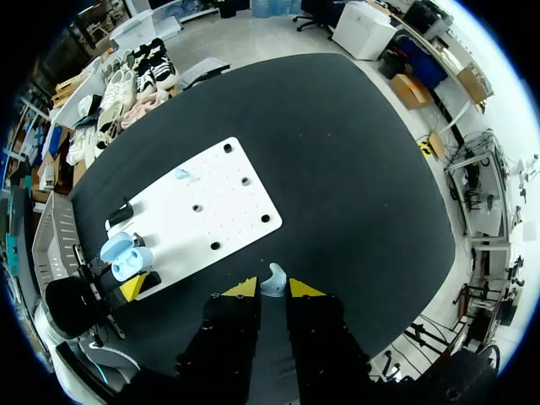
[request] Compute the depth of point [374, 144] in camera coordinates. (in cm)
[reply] The camera is 29.1 cm from point [374, 144].
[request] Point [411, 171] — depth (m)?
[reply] Point [411, 171] sits about 0.295 m away.
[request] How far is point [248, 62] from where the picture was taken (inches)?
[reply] Looks like 45.8 in.
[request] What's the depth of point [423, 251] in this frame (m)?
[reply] Roughly 0.282 m.
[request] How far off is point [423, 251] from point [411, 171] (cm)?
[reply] Around 17.8 cm, point to point.
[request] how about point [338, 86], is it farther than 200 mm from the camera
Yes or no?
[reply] yes
